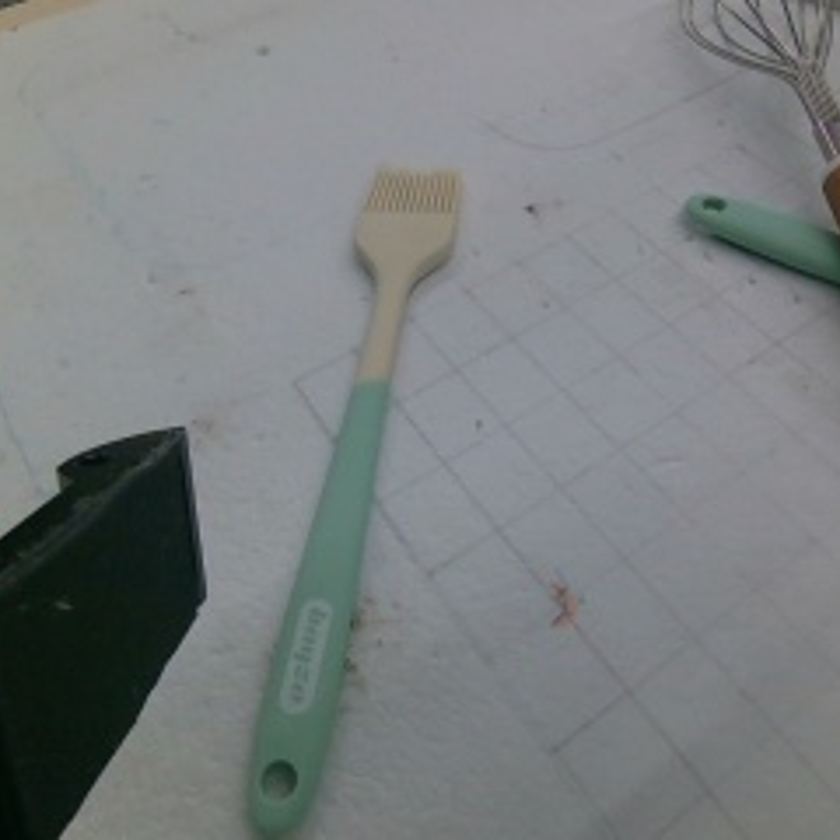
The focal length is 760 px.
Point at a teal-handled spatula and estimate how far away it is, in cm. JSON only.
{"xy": [764, 232], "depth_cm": 23.2}
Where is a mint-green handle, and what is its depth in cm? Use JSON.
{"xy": [306, 673], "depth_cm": 16.1}
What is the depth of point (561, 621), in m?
0.171
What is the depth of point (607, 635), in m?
0.169
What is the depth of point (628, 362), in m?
0.214
